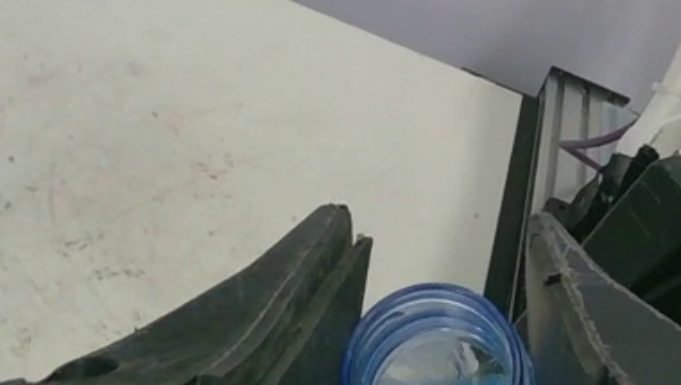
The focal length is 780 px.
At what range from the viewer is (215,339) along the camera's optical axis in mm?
88

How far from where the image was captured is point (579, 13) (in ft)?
2.492

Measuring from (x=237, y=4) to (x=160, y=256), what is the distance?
12.25 inches

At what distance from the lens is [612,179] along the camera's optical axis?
478mm

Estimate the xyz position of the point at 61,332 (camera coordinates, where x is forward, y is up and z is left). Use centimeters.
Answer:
(47.9, -7.8, 15.6)

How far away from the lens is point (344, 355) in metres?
0.129

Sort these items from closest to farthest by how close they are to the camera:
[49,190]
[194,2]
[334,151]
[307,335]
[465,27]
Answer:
[307,335] → [49,190] → [334,151] → [194,2] → [465,27]

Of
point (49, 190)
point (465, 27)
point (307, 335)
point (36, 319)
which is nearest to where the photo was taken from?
point (307, 335)

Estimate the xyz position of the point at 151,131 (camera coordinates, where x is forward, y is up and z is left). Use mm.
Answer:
(606, 47, 137)

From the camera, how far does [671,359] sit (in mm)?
75

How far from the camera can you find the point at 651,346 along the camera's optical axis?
3.10 inches

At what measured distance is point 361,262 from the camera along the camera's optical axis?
145 millimetres

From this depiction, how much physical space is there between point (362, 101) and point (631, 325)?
618 mm

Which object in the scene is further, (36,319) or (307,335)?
(36,319)

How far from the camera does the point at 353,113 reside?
682mm

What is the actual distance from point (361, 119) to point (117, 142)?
7.88 inches

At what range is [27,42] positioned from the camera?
2.100 ft

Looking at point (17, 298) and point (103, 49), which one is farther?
point (103, 49)

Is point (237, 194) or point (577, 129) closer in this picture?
point (237, 194)

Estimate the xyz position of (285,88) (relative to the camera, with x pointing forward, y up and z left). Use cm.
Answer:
(68.1, 9.0, 4.5)

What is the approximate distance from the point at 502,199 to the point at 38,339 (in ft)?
1.212

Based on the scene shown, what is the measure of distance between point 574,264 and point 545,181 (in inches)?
23.36
